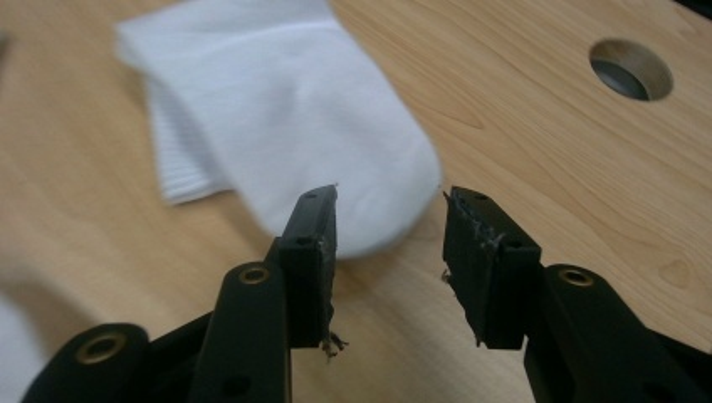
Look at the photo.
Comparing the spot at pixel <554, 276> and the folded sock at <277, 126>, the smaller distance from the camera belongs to the spot at pixel <554, 276>.
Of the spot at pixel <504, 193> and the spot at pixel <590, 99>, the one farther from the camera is the spot at pixel <590, 99>.
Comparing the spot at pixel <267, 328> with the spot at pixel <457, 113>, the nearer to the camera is the spot at pixel <267, 328>.
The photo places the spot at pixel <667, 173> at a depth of 18.2cm.
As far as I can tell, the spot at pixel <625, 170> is 18.1cm from the camera.
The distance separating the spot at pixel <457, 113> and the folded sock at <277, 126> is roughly 9.1cm.
